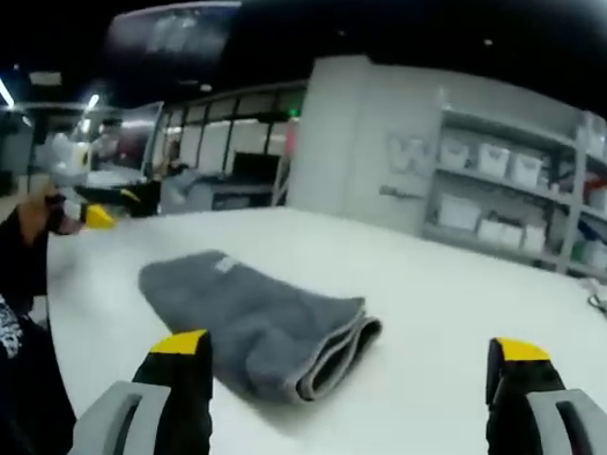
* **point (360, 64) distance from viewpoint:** 2.75 meters
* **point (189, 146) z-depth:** 5.40 meters
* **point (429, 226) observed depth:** 2.12 meters
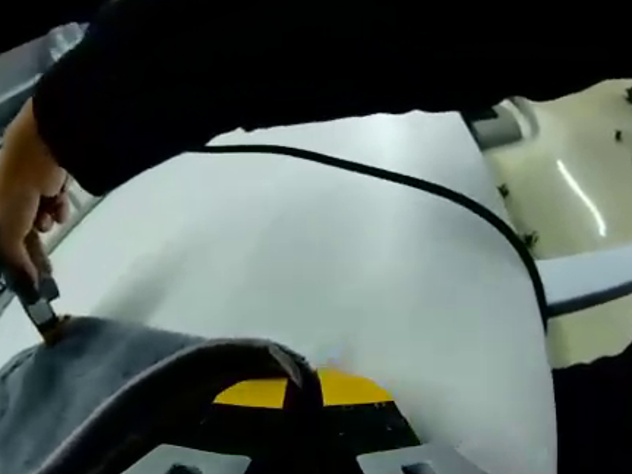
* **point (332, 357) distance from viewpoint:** 0.13 meters
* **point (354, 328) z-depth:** 0.14 meters
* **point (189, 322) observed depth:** 0.19 meters
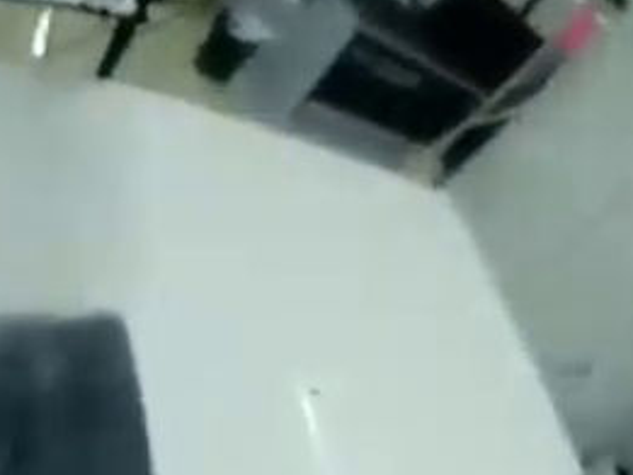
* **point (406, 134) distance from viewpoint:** 2.83 meters
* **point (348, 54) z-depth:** 2.30 meters
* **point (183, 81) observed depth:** 2.41 meters
